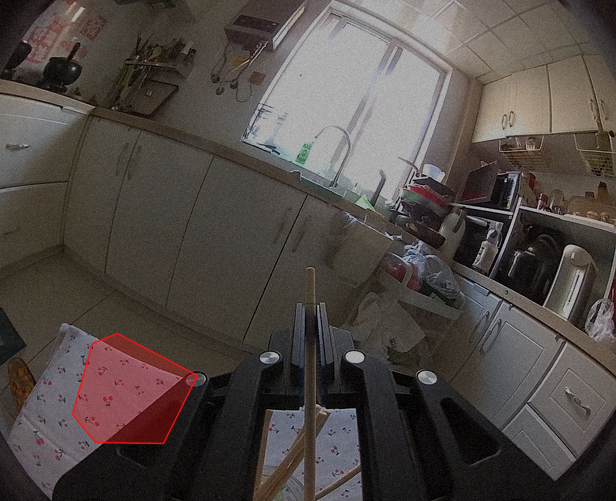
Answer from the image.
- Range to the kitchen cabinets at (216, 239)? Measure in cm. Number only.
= 84.1
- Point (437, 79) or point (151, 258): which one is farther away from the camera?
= point (437, 79)
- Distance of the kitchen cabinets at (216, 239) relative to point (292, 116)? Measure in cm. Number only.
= 96.8
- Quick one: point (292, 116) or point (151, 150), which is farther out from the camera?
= point (292, 116)
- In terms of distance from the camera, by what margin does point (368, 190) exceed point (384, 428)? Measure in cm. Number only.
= 132.7
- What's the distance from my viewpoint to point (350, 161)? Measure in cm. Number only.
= 143.6
